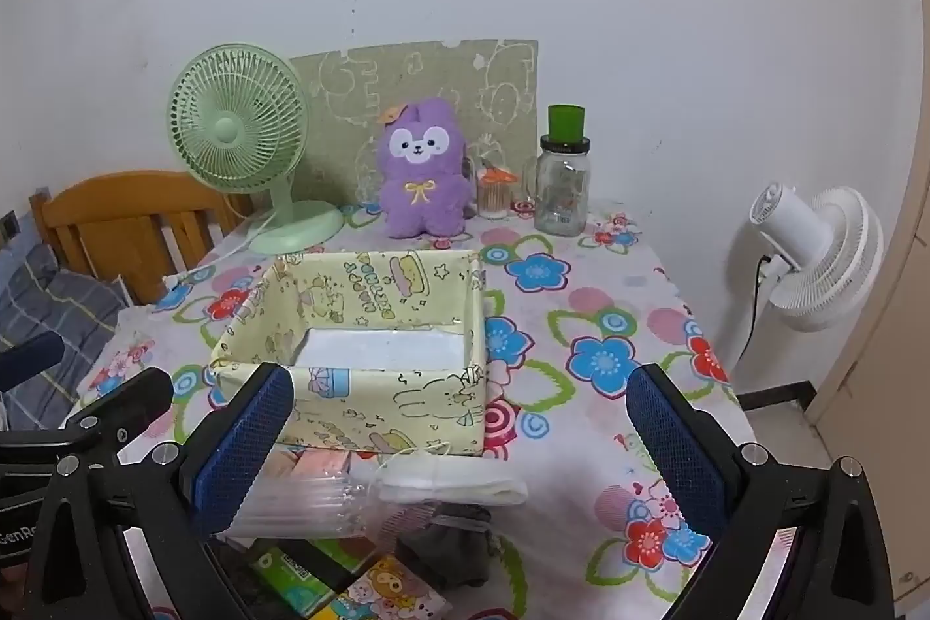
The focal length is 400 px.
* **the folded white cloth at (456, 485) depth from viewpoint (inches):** 8.4
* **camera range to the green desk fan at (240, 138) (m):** 0.453
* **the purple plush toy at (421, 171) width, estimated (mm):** 126
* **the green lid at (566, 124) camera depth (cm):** 51.7
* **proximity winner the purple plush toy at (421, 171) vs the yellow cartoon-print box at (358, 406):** yellow cartoon-print box
